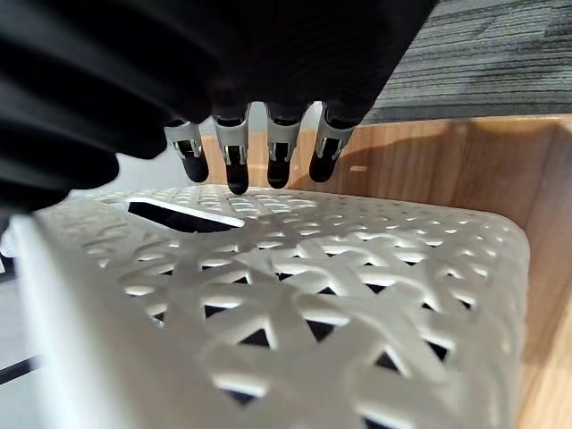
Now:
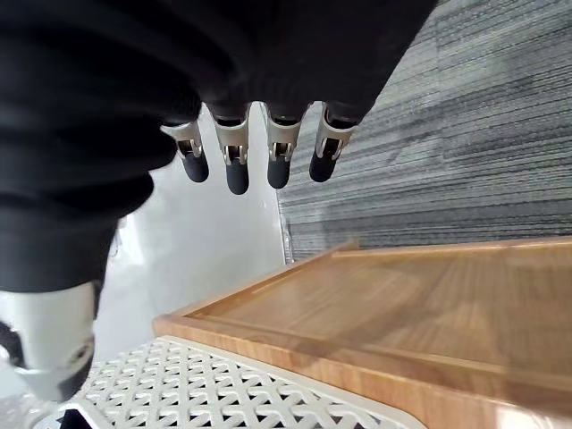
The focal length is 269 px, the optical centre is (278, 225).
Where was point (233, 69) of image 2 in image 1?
on the gripper
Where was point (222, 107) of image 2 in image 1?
on the gripper
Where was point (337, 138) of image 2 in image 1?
on the gripper
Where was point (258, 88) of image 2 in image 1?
on the gripper
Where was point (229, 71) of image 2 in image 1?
on the gripper
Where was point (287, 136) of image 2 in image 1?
on the gripper
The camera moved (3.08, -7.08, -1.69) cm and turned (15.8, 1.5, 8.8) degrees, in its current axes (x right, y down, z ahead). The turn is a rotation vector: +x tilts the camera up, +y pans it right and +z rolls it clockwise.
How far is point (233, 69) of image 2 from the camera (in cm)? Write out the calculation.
In image 1: it moves with the camera, so can't triangulate
Depth ≈ 6.3 cm
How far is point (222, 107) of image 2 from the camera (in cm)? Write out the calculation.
In image 1: it moves with the camera, so can't triangulate
Depth ≈ 8.8 cm
